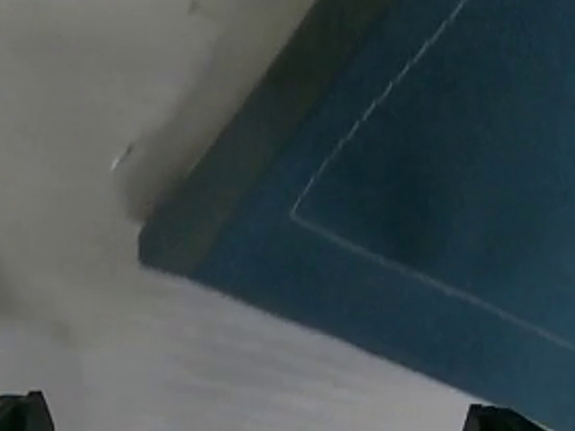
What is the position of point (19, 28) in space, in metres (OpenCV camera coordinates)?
(-0.039, -0.027, 0.123)

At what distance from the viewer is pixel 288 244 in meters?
0.15

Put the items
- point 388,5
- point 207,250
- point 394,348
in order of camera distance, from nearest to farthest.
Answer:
point 388,5 → point 207,250 → point 394,348

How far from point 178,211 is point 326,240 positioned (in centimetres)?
2.8

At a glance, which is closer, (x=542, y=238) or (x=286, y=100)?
(x=286, y=100)

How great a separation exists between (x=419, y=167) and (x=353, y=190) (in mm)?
12

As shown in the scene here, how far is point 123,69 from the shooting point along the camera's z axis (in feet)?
0.43

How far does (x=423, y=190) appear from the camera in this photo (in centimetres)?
15.0

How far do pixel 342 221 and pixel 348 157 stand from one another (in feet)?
0.04

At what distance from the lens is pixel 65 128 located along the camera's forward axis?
13.4cm

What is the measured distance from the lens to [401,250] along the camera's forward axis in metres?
0.16

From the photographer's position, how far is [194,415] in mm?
179

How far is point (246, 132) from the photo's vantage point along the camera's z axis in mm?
138

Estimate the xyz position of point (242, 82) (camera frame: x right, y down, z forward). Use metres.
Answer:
(-0.007, -0.021, 0.134)

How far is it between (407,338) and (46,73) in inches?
3.55

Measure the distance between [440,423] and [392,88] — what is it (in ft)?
0.31

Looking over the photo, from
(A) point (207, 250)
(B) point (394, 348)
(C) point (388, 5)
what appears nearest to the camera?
(C) point (388, 5)

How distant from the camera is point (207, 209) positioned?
0.475ft

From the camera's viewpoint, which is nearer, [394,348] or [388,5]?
[388,5]

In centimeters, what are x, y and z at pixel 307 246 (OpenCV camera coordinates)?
(0.4, 0.6, 15.2)

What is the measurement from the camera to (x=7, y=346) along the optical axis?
0.16 meters

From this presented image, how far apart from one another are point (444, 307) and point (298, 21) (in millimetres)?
69

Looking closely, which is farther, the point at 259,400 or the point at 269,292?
the point at 259,400
